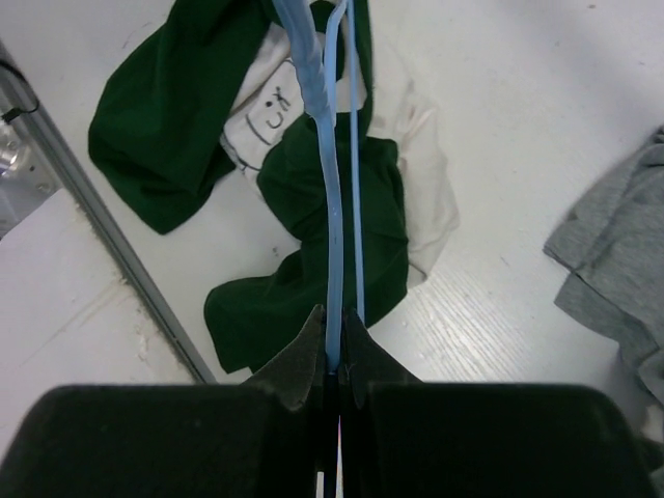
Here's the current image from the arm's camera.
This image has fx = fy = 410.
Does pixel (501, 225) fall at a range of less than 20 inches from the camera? yes
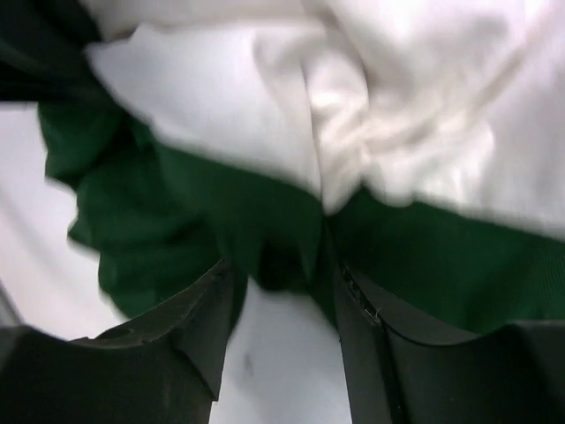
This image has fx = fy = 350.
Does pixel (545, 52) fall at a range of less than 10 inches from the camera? yes
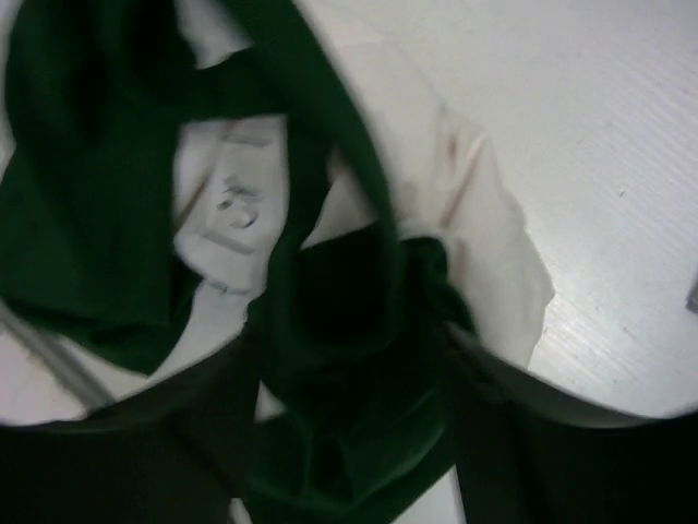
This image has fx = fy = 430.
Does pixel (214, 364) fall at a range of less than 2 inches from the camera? no
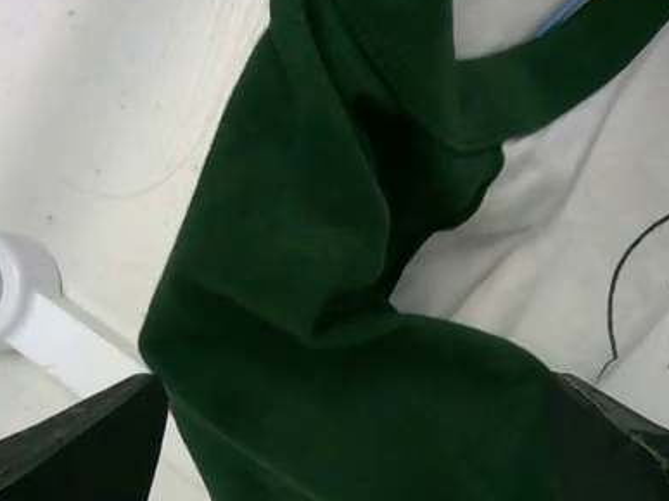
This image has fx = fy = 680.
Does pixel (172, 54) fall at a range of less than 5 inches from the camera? no
